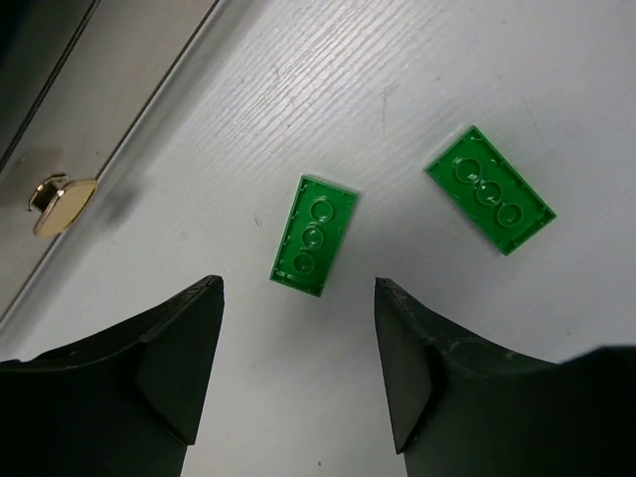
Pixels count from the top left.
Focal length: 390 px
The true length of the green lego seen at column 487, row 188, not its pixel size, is 0.062m.
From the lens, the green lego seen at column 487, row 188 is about 0.202m away.
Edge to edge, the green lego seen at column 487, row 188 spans 0.032m.
